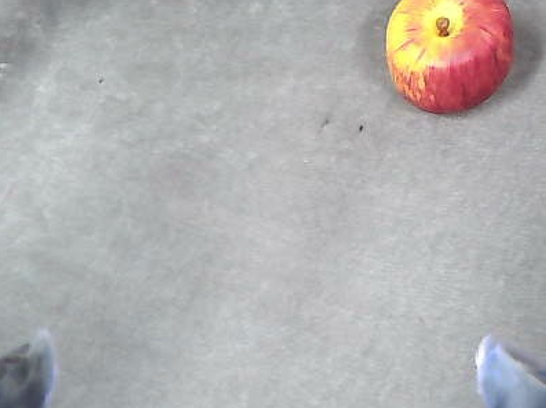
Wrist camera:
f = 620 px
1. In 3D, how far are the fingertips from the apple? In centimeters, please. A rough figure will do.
27 centimeters
